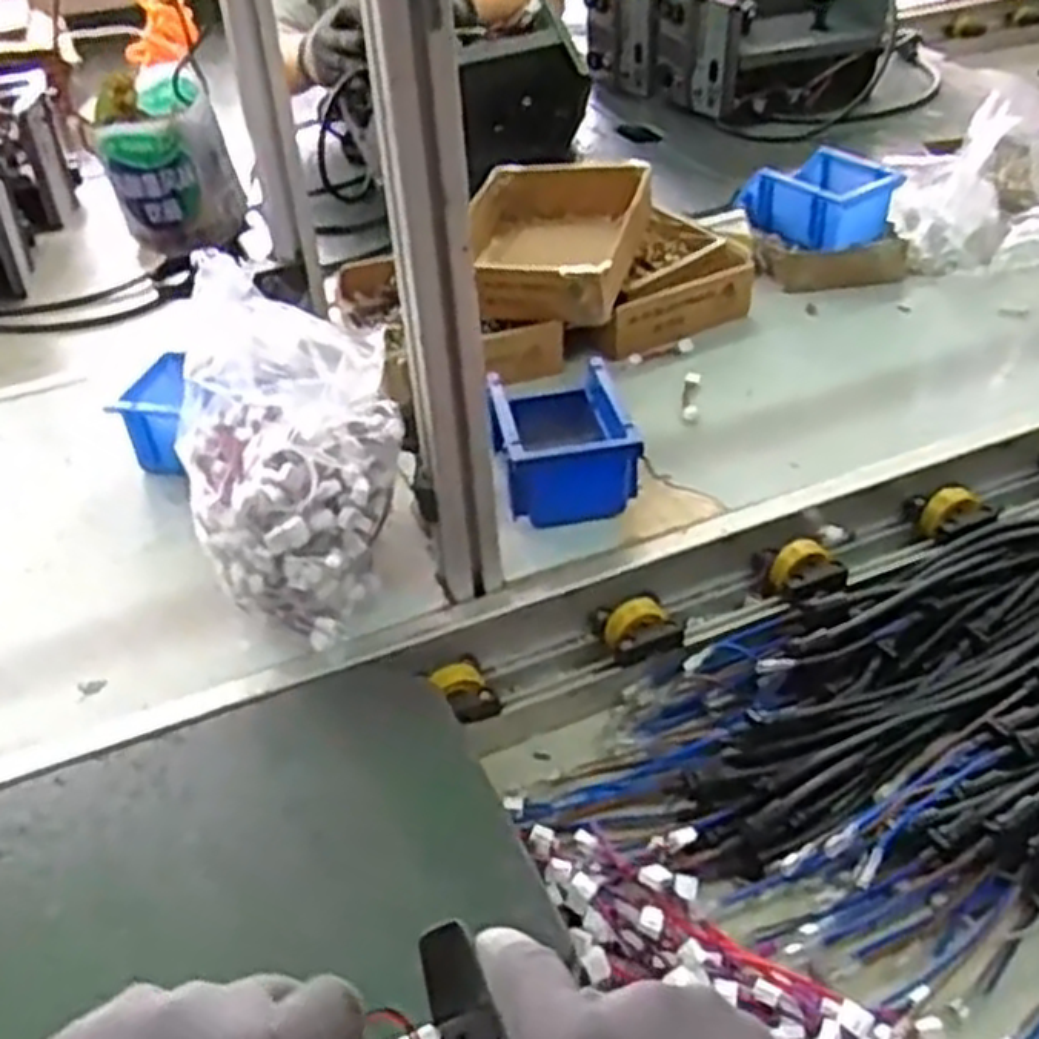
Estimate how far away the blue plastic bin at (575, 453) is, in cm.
88.7
